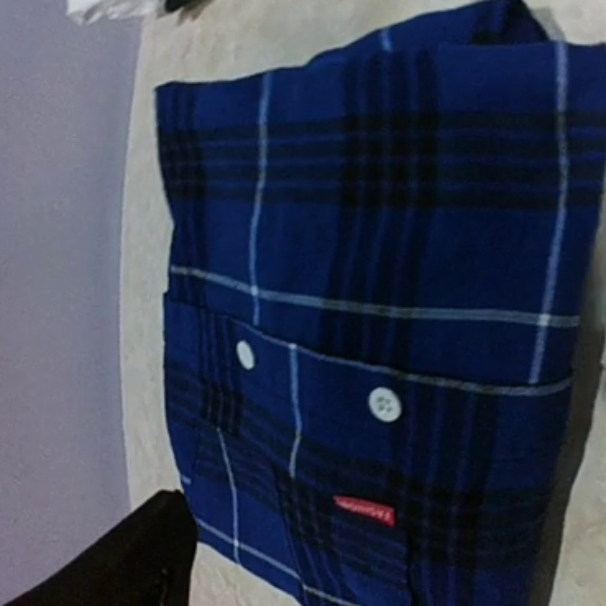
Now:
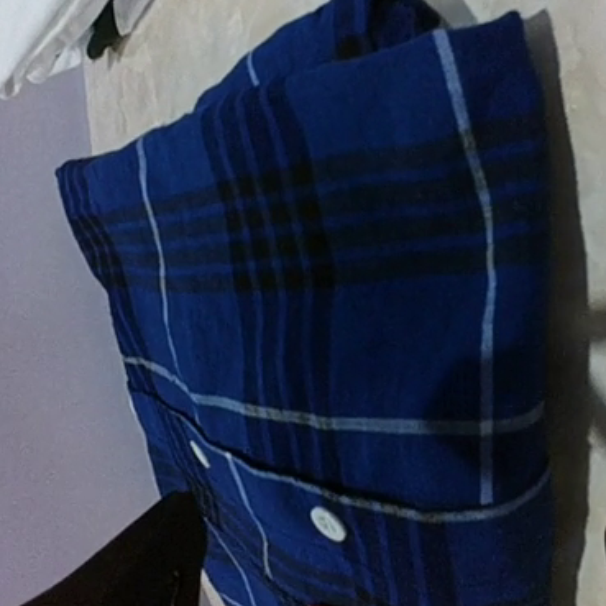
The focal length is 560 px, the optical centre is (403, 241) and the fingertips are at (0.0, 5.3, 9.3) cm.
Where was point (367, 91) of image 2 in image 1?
[496, 70]
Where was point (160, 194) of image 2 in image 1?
[277, 119]
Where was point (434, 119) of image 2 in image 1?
[541, 99]
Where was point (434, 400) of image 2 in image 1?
[507, 295]
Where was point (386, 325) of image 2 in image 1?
[475, 239]
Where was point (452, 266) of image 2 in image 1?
[532, 203]
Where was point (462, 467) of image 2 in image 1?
[520, 350]
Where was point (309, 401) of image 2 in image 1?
[393, 295]
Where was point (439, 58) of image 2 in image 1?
[555, 59]
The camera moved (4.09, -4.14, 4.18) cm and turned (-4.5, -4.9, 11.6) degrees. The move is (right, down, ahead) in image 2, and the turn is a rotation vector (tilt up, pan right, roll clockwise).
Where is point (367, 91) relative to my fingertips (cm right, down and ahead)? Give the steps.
Same point in image 1: (496, 70)
Lens distortion: small
Without the rotation = (496, 70) rotated by (4.5, 4.9, -11.6) degrees = (506, -3)
Parallax in x = 506 − 367 = 139 px
Pixels from centre = 506 − 403 = 103 px
Depth = (focal length × move right − pixels from centre × move ahead) ÷ parallax = (560 × 4.09 − 103 × 4.18) ÷ 139 = (2290.4 − 430.54) ÷ 139 = 1859.86 ÷ 139 = 13.4 cm
Right of the camera = (x − centre x) × depth ÷ focal length = (367 − 403) × 13.4 ÷ 560 = -0.9 cm
Down from the camera = (y − centre y) × depth ÷ focal length = (91 − 241) × 13.4 ÷ 560 = -3.6 cm
From the fingertips = (right, down, depth) − fingertips = (-0.9, -3.6, 13.4) − (0.0, 5.3, 9.3) = (-0.9, -8.9, 4.1) cm
Between the fingers? no
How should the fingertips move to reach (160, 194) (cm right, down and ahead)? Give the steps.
Same point in image 1: (277, 119)
Lens distortion: too large to triangulate
Depth by eye ≈ 18.0 cm
Right of the camera ≈ -8.4 cm
Down from the camera ≈ -1.6 cm
From the fingertips = (right, down, depth) − fingertips = (-8.4, -1.6, 18.0) − (0.0, 5.3, 9.3) = (-8.4, -6.9, 8.7) cm
Between the fingers? no
